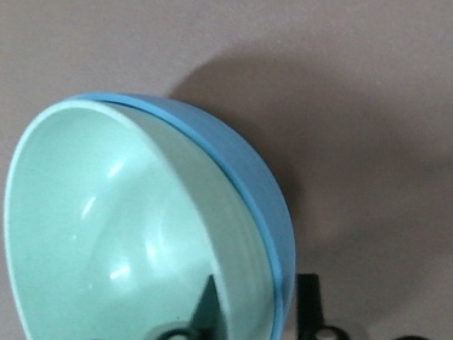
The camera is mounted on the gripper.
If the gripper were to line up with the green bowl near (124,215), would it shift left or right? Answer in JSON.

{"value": "left"}

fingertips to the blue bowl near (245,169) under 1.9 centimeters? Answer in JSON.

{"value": false}

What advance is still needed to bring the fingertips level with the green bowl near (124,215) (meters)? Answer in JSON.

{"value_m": 0.048}

